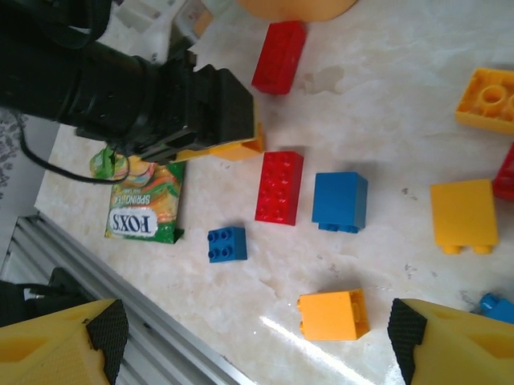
After rotating the picture a whole turn, is the yellow brick located at [463, 204] on the left or right of the blue brick located at [340, 192]?
right
Once the photo is flipped top to bottom, which side of the frame holds the blue brick located at [340, 192], right or left?
right
